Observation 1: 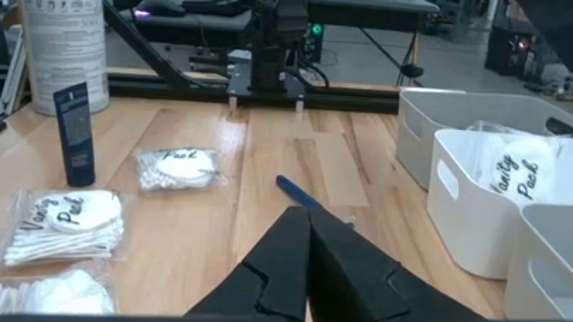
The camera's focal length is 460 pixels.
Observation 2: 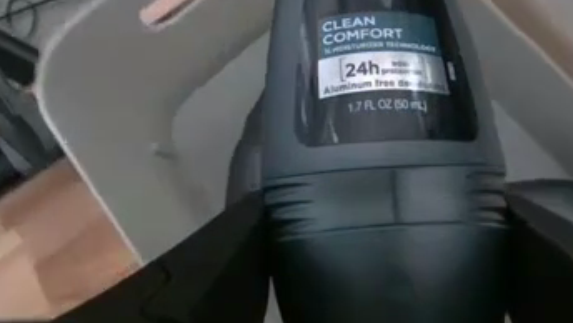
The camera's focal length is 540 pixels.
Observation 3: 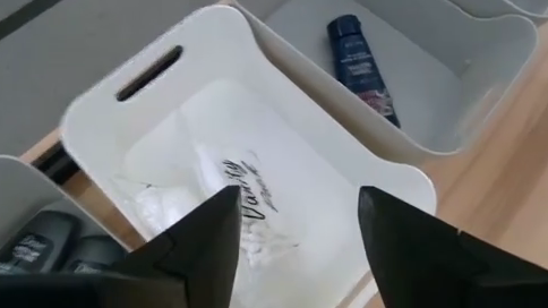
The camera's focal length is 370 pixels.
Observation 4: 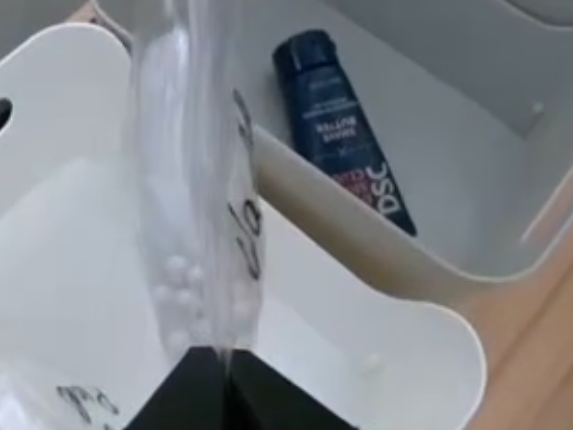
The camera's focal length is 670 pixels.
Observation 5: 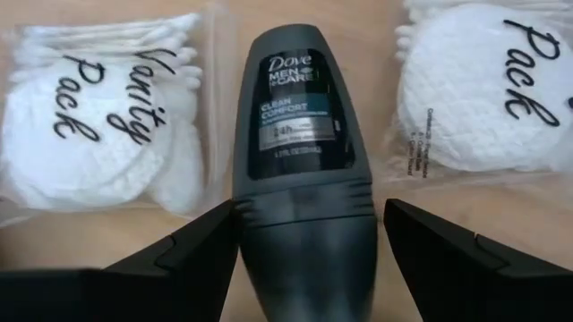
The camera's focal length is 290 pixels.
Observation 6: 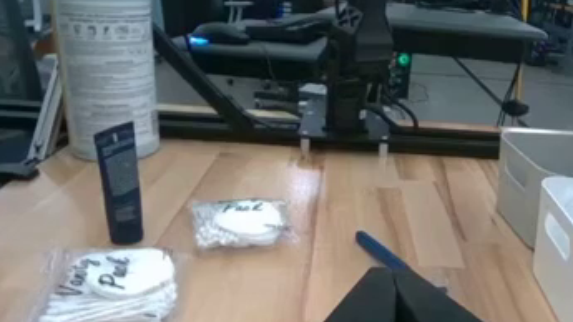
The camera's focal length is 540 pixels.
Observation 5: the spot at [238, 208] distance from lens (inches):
4
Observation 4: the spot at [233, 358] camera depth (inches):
4
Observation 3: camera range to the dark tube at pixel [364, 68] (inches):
12
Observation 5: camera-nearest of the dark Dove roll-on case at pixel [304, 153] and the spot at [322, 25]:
dark Dove roll-on case at pixel [304, 153]
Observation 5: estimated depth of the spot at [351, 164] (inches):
3
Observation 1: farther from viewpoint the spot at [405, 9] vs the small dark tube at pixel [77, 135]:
spot at [405, 9]
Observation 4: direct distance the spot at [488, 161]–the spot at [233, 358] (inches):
11
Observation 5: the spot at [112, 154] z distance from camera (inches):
4
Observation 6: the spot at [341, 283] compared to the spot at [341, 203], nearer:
spot at [341, 283]
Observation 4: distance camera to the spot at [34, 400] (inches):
7
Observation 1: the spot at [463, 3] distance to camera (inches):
191
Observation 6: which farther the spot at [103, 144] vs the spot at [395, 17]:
spot at [395, 17]
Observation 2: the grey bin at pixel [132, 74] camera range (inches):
8
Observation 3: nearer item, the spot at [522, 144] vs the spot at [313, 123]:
spot at [313, 123]
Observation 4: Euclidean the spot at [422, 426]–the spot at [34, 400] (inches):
5
